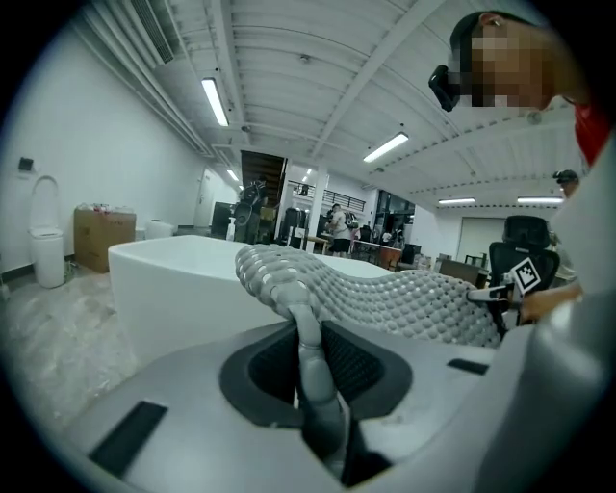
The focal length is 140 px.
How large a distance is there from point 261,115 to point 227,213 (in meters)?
2.378

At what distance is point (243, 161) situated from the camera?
11.964 ft

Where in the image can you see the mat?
[385, 294]

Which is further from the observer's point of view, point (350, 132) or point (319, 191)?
point (319, 191)

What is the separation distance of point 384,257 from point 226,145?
5.554m

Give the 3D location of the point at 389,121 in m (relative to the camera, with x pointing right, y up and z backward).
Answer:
(1.356, 2.122, -1.823)

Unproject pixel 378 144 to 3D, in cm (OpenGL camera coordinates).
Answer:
(146.3, 215.0, -252.7)

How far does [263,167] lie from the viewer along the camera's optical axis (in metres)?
3.906

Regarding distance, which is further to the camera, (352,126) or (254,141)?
(254,141)

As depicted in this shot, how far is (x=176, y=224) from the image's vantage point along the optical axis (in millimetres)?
2976

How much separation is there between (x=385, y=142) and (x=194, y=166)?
186.18 inches

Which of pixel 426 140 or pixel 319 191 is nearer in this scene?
pixel 426 140

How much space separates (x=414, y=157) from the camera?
7.926 feet

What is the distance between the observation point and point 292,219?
12.180ft

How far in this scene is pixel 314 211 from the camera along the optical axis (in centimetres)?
367.4

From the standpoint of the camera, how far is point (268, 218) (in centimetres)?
330.0

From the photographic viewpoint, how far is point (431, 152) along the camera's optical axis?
2.004m

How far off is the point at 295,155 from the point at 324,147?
762mm
